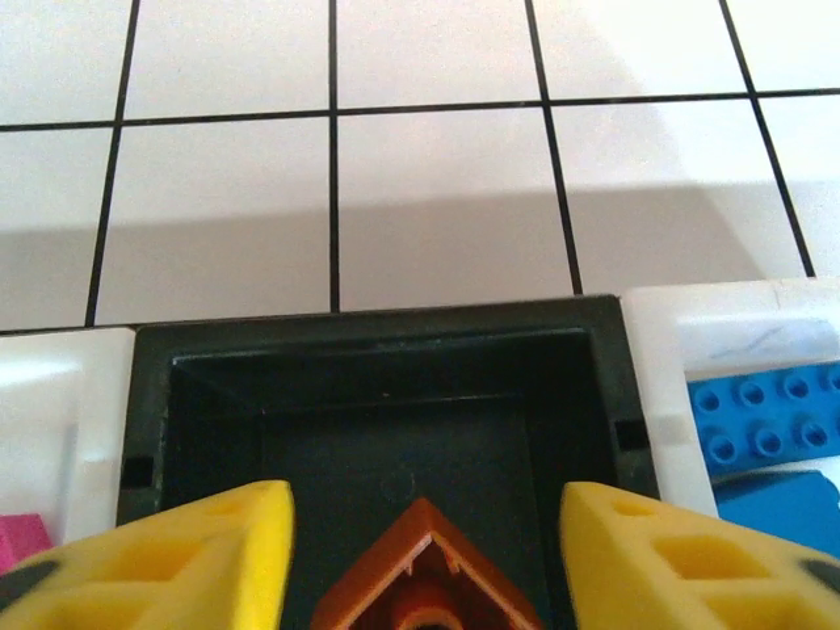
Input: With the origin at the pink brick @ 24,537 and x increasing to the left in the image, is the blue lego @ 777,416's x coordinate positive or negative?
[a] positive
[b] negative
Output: b
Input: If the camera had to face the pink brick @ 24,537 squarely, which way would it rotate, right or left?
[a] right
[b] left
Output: b
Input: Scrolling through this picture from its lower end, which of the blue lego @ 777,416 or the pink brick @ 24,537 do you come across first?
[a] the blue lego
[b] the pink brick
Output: b
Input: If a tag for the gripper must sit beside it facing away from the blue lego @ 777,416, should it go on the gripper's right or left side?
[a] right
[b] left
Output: b
